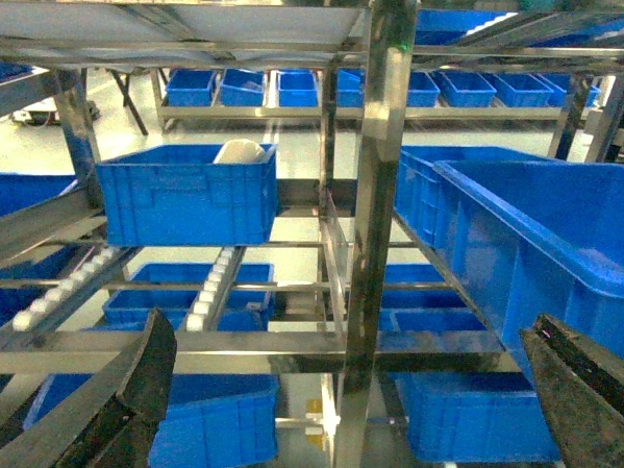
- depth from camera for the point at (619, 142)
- Its depth is about 1084 millimetres.
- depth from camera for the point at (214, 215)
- Its depth is about 816 millimetres.
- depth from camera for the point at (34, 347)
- Its depth is about 540 millimetres.
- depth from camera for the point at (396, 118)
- Its depth is about 384 millimetres.
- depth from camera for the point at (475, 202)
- Its depth is about 599 millimetres.
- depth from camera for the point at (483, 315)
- Its depth is about 573 millimetres.
